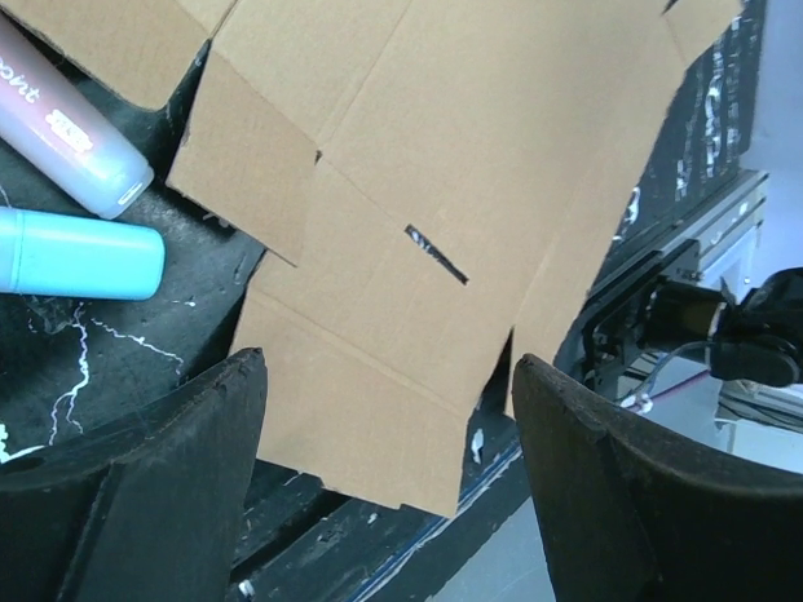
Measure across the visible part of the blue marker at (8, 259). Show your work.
Physical size ≈ 2.3 cm
Edges: (7, 292), (12, 208)
Size in pixels = sqrt((12 - 7)^2 + (292 - 208)^2) = 84 px
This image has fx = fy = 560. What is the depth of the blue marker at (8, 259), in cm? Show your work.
Distance = focal length * physical size / size in pixels = 560 * 2.3 / 84 = 15.3 cm
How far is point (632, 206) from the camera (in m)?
0.44
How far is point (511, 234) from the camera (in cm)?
33.2
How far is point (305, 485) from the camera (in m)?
0.27
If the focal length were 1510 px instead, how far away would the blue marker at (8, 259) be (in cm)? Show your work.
Distance = focal length * physical size / size in pixels = 1510 * 2.3 / 84 = 41.3 cm
